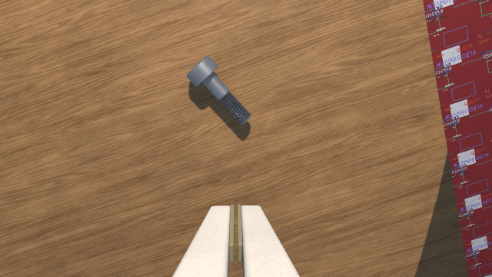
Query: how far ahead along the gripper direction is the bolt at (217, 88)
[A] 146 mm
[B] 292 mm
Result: [B]
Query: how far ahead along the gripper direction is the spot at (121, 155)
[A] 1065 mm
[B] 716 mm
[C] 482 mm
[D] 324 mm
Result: [D]
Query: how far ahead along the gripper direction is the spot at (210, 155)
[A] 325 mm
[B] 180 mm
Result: [A]
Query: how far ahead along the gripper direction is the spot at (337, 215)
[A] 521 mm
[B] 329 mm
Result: [B]
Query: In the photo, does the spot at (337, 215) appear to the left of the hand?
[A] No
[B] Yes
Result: [A]
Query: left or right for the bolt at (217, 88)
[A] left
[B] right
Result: [A]
